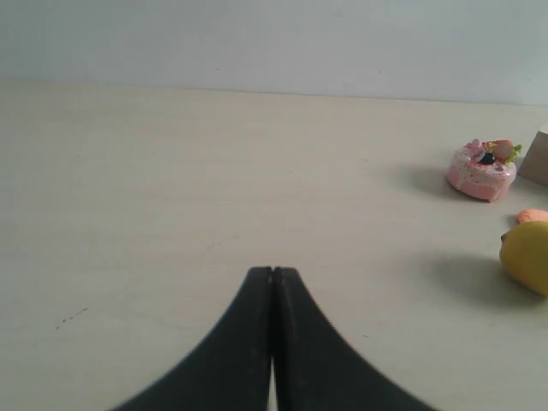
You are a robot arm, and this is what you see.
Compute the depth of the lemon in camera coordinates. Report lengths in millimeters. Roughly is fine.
~313 millimeters
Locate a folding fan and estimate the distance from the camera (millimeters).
I can't answer that: there isn't a folding fan in the photo.
